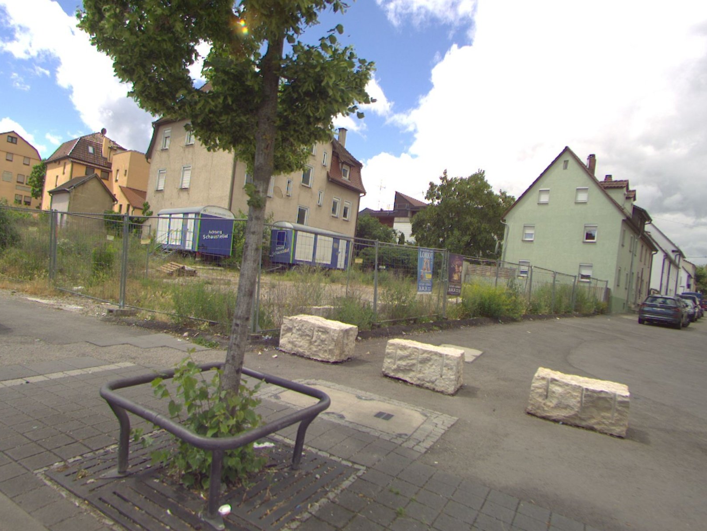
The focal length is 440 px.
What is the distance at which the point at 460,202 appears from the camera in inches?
1727

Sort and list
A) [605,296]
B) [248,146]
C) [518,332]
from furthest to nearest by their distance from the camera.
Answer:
[605,296] → [518,332] → [248,146]

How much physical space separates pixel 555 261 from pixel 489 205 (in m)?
11.2

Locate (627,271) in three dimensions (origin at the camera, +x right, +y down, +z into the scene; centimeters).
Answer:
(1908, 42, 3159)

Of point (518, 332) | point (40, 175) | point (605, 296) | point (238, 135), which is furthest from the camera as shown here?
point (40, 175)

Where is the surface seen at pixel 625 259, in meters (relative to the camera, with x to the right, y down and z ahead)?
(18.36, -0.38, 30.66)

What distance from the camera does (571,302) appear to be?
2318cm

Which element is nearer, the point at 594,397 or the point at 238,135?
the point at 238,135

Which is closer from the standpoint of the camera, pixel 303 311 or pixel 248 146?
pixel 248 146

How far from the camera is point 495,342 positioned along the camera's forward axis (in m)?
10.4

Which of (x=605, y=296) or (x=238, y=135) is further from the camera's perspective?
(x=605, y=296)

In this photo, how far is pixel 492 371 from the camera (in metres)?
7.36

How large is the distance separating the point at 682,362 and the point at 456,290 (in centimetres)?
596

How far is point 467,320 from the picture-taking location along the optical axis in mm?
12870

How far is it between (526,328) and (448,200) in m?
29.1

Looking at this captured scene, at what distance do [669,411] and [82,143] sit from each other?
222ft

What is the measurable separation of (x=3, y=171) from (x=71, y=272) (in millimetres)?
72556

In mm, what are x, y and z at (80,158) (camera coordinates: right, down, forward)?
(-36197, -13691, 56186)

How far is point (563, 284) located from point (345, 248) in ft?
44.0

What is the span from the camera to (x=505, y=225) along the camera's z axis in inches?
1622

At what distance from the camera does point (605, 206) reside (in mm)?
29612

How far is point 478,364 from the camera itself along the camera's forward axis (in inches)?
302

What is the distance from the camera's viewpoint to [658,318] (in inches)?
923
